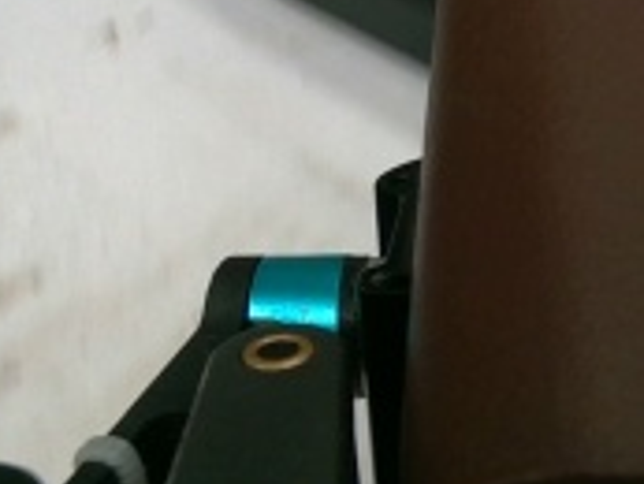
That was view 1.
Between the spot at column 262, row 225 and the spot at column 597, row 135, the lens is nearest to the spot at column 597, row 135.
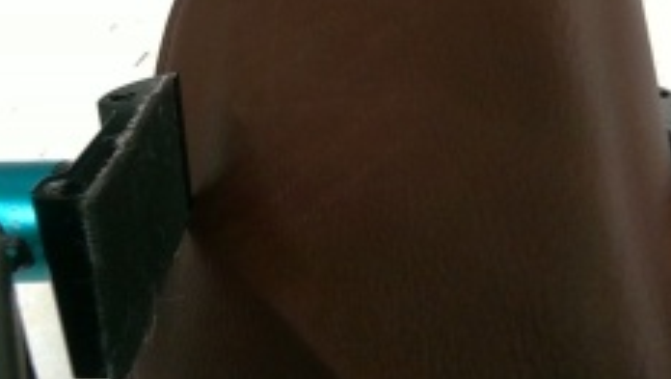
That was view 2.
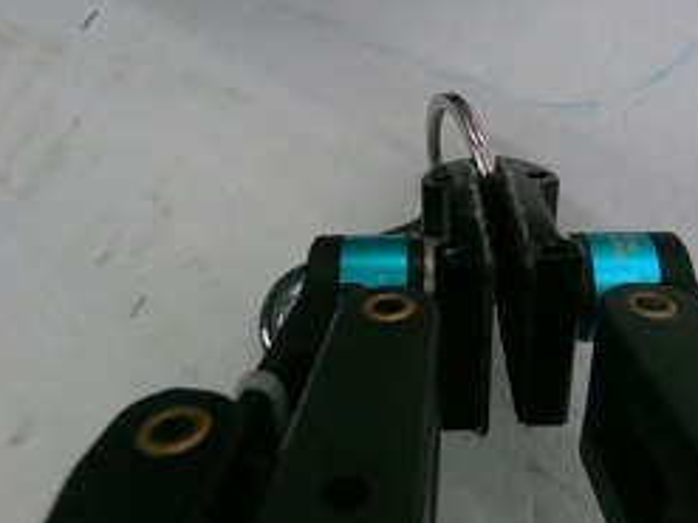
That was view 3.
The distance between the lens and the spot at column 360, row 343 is 7.0cm.
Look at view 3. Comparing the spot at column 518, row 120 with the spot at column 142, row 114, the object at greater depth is the spot at column 142, row 114.
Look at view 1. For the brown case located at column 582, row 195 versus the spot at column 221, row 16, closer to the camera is the brown case located at column 582, row 195.
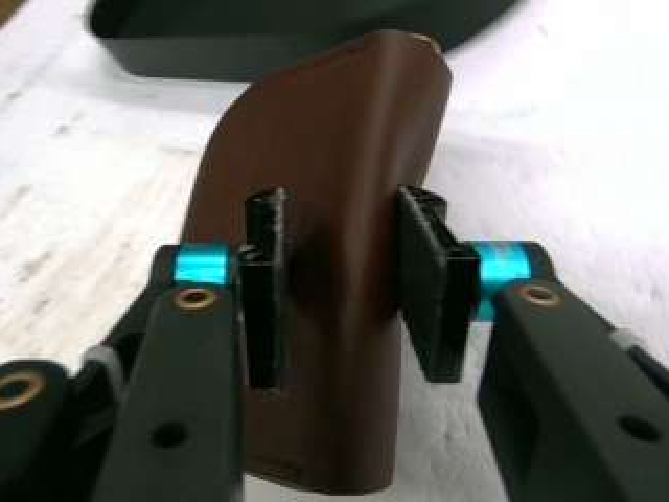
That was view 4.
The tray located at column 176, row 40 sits 23.4cm from the camera.
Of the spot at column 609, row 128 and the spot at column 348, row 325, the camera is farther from the spot at column 609, row 128.
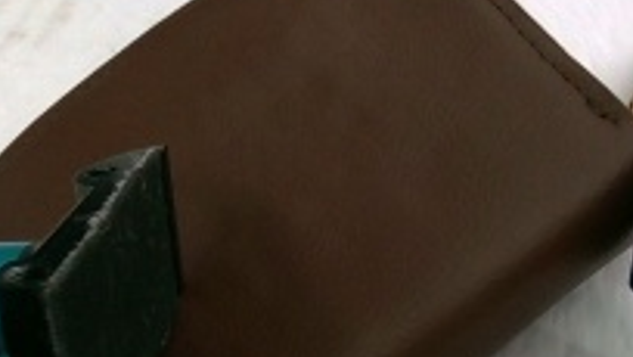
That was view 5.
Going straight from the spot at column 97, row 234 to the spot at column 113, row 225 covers 0.4cm.
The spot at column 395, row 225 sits 10.1cm from the camera.
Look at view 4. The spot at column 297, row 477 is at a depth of 9.6cm.
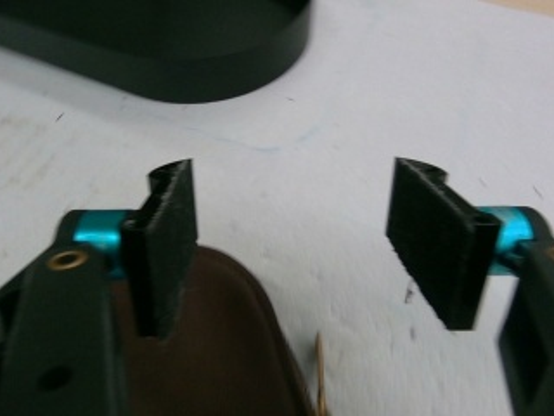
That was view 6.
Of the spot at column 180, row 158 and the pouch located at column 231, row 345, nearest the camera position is the pouch located at column 231, row 345.
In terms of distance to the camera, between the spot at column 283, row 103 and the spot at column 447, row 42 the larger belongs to the spot at column 447, row 42.
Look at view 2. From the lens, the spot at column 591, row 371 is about 7.2cm away.
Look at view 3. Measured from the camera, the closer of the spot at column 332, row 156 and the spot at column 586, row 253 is the spot at column 586, row 253.
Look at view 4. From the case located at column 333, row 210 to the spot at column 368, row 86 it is 3.3cm.
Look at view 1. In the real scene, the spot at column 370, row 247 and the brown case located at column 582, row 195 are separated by 14.4cm, point to point.
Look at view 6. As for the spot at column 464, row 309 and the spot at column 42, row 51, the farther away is the spot at column 42, row 51.
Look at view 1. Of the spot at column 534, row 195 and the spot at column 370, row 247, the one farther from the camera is the spot at column 370, row 247.
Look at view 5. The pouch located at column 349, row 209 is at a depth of 10.5cm.
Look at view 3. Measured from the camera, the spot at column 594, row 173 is 11.5cm away.
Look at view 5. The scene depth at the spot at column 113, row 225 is 8.2cm.
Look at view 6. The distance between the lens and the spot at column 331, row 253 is 16.4cm.
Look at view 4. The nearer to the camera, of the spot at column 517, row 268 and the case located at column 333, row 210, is the spot at column 517, row 268.
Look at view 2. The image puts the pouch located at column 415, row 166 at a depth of 8.9cm.
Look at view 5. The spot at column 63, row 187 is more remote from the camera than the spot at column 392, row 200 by 3.4cm.
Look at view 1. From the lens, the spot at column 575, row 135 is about 7.9cm away.
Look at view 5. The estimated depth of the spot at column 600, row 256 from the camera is 9.6cm.
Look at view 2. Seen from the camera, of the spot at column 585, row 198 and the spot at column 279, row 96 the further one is the spot at column 279, row 96.
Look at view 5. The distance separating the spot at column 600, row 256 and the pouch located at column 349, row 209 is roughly 3.8cm.
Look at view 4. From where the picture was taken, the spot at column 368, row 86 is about 11.2cm away.
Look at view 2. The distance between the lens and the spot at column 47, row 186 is 7.4cm.
